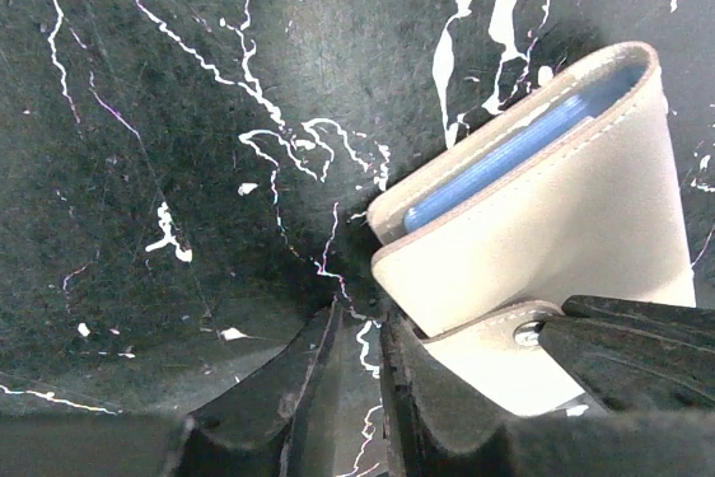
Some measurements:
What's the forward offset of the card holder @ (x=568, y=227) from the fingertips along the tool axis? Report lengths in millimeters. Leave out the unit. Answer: 7
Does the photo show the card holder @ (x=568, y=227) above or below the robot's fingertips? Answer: above
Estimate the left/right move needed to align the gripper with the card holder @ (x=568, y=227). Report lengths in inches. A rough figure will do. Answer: right by 2
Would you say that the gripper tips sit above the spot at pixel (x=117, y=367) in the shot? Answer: yes
